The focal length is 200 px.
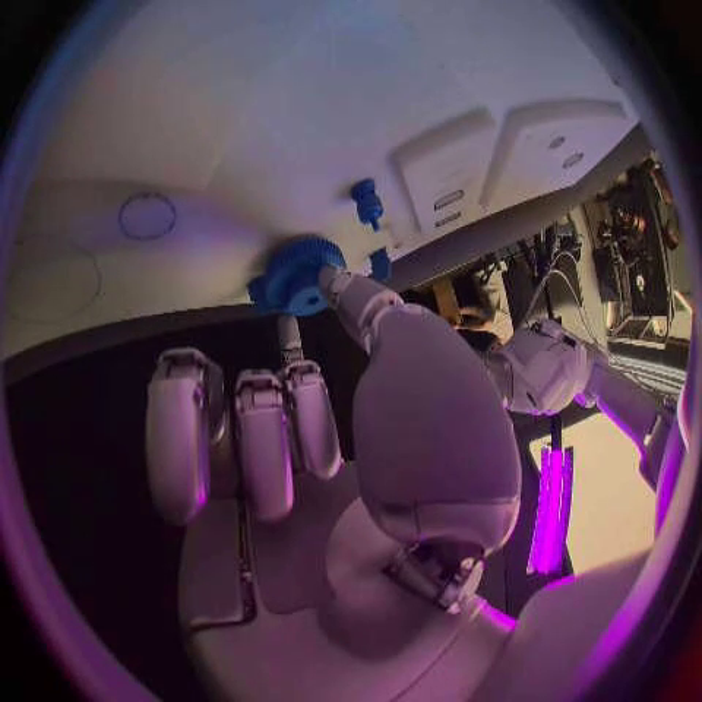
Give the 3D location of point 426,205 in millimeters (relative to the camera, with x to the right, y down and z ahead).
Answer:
(56, -81, 116)

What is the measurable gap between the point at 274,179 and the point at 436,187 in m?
0.094

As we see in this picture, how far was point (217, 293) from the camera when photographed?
136 mm

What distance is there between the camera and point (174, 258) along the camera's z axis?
0.075 meters

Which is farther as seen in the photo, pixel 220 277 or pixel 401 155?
pixel 220 277

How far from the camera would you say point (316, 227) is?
4.59 inches

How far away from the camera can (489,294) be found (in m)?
1.452

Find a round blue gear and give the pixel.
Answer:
(297, 274)

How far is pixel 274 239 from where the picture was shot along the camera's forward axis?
10.9 cm

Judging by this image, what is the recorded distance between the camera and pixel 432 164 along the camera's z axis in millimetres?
78

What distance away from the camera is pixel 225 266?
0.360ft

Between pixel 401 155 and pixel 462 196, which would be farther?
pixel 462 196

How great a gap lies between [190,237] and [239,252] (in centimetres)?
3.4

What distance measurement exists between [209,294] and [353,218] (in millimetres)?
118

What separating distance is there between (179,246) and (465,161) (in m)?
0.156

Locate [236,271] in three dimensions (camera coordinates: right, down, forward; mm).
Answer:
(-77, -45, 121)

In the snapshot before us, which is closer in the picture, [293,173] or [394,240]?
[293,173]

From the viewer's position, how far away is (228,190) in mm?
61
